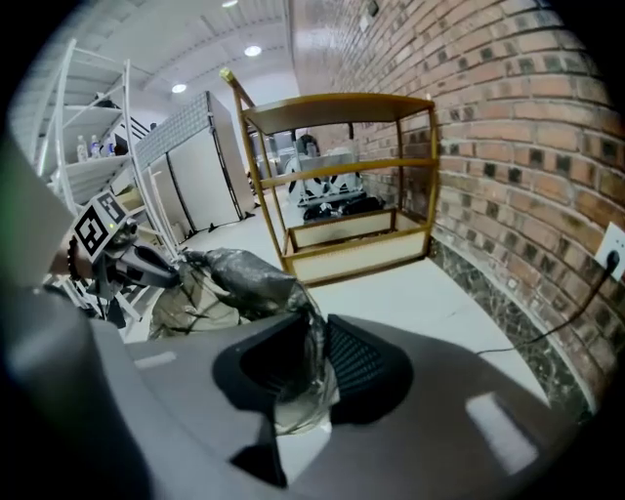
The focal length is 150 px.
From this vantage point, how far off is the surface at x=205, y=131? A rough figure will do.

132 centimeters

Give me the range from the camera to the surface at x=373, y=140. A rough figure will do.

91 centimeters

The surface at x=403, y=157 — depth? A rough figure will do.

66 centimeters

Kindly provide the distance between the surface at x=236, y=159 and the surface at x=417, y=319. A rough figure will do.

272 centimeters

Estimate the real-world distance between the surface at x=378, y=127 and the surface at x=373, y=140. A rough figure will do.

12 centimeters

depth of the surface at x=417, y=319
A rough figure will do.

40 centimeters

